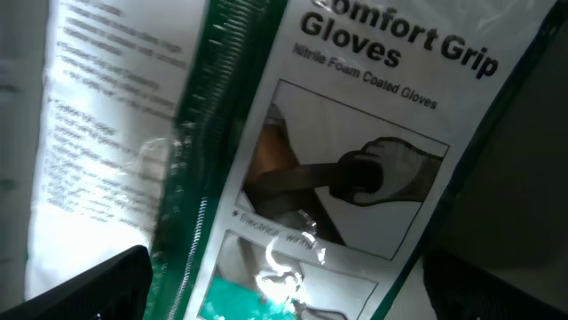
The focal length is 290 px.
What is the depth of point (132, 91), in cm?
9.1
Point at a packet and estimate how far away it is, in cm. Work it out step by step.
Location: (271, 169)
Opposite edges: (37, 160), (474, 160)
Size in pixels = 474 - 37 = 437 px
Physical size ≈ 14.6 cm
Distance = focal length × physical size / size in pixels = 290 × 14.6 / 437 = 9.7 cm
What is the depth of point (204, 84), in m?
0.086
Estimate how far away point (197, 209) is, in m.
0.096
